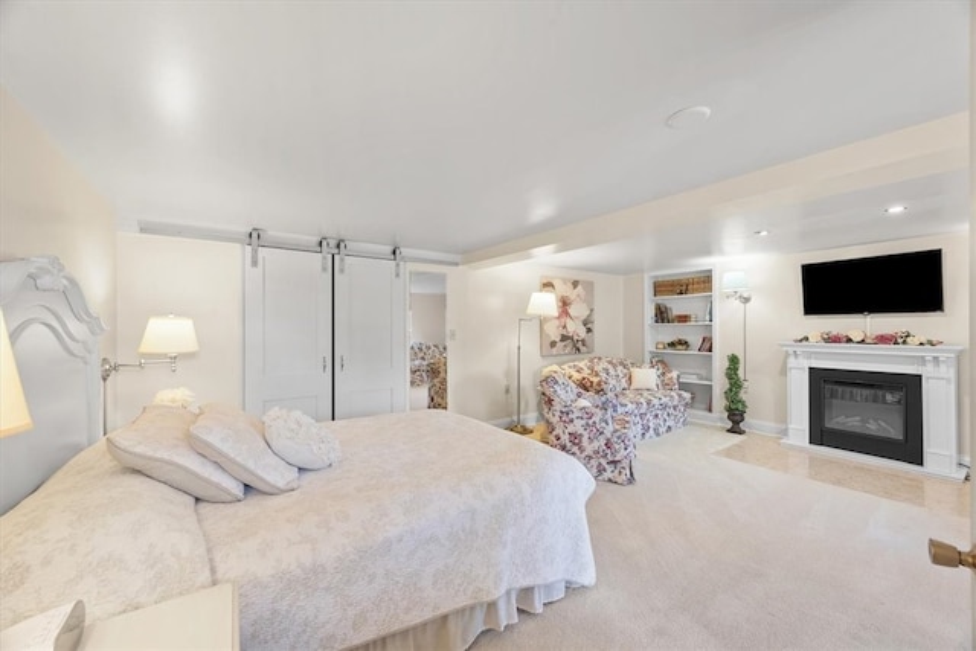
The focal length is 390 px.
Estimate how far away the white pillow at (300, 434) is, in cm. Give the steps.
Endpoints: (262, 416), (336, 463)
Physical span: about 41.9 cm
Span in pixels = sqrt((336 - 262)^2 + (463 - 416)^2) = 88 px
Distance from the camera = focal length * physical span / span in pixels = 390 * 41.9 / 88 = 185.7 cm
